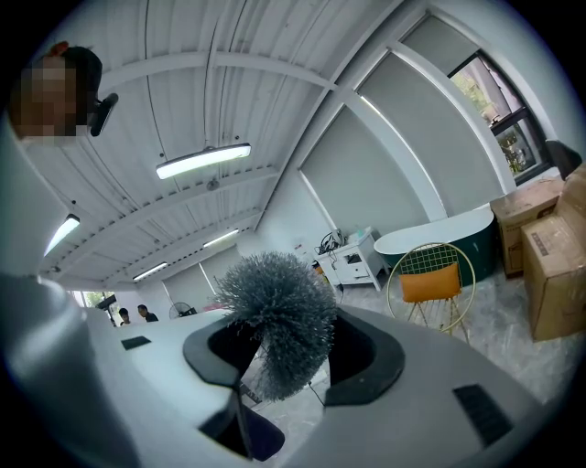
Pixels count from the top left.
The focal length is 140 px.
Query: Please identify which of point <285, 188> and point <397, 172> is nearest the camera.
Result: Point <397, 172>
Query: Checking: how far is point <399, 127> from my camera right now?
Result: 3.8 feet
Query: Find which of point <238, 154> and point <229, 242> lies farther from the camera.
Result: Point <229, 242>
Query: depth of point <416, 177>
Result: 4.1 feet
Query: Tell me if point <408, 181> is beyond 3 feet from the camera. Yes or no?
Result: Yes
